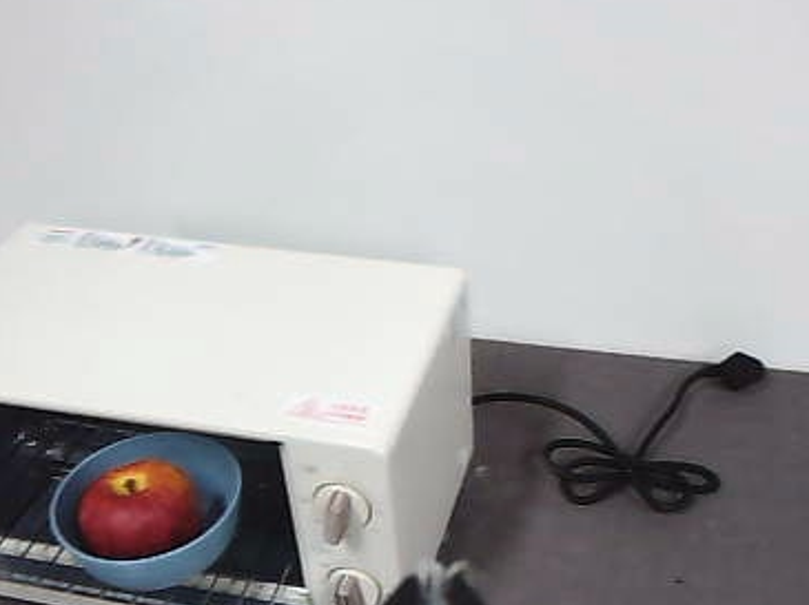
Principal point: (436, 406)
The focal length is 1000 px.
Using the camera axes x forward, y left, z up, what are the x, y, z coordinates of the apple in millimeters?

(613, 181, -64)

